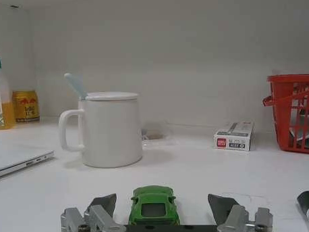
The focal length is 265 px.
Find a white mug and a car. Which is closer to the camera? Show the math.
White mug: pixel (105, 129), depth ≈ 34.3 cm
Car: pixel (154, 205), depth ≈ 20.5 cm
Compare the depths: 20.5 < 34.3
Answer: car
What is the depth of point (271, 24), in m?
0.518
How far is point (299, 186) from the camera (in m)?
0.282
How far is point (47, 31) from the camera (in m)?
0.790
